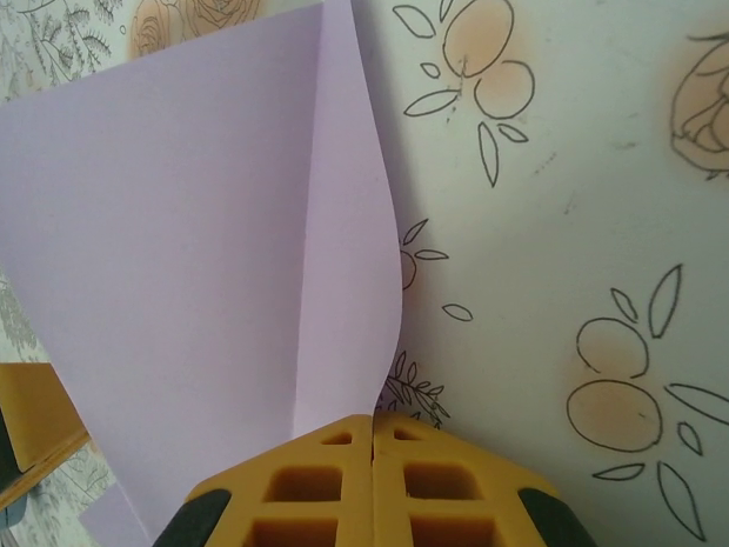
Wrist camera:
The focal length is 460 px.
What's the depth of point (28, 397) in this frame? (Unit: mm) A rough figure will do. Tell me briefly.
Point (28, 397) is at a depth of 152 mm.
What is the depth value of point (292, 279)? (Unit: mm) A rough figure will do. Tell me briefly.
In camera coordinates, point (292, 279) has a depth of 103 mm.
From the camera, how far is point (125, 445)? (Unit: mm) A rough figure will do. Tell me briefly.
Measured from the camera, point (125, 445) is 113 mm away.
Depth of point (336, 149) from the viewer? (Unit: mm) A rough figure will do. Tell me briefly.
The range from the camera to point (336, 149) is 93 mm.
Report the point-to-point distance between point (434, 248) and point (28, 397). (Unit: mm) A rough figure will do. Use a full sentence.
Measured point to point, point (434, 248) and point (28, 397) are 147 mm apart.
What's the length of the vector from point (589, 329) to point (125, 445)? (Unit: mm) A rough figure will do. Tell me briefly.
Going straight from point (589, 329) to point (125, 445) covers 108 mm.
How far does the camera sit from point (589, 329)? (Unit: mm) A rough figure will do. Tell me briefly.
The distance between the lens and point (589, 329) is 67 mm.
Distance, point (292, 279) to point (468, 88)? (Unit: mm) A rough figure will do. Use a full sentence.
Measured in 3D, the distance from point (292, 279) to point (468, 88) is 54 mm.
